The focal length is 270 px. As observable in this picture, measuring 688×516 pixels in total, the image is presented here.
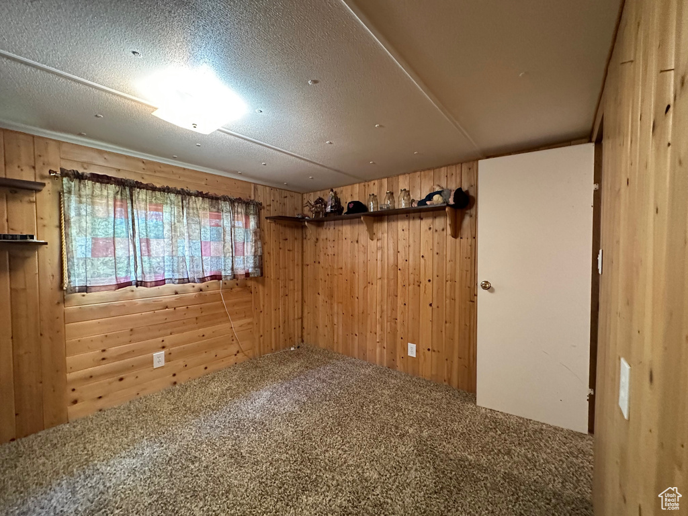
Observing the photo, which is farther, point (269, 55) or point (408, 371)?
point (408, 371)

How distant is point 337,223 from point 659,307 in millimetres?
3164

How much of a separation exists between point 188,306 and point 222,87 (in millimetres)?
2185

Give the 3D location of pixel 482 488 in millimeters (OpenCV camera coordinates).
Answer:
(775, 1289, 1483)

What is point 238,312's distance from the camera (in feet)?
10.5

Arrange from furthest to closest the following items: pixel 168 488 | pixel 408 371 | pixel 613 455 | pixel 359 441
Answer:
pixel 408 371 > pixel 359 441 > pixel 168 488 > pixel 613 455

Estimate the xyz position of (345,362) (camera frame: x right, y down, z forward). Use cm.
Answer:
(1, 129, 327)

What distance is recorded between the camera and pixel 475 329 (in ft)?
8.28

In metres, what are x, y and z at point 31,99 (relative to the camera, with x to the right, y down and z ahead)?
(-1.80, -0.91, 1.53)

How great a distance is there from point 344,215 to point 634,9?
8.44 ft

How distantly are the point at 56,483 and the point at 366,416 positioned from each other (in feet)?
6.33

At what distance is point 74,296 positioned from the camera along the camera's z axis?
6.98 feet

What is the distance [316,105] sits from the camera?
5.26 ft

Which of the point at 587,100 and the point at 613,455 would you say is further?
the point at 587,100

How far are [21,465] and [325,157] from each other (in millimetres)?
3016

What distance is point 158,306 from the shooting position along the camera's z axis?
8.44 ft

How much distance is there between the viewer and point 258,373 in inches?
116

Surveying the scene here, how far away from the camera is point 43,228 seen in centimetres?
200

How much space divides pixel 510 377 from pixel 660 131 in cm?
212

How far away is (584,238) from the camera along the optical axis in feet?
6.24

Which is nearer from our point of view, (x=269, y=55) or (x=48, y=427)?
(x=269, y=55)

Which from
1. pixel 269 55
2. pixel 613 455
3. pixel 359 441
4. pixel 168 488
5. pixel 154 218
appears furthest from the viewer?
pixel 154 218

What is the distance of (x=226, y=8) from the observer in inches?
37.4
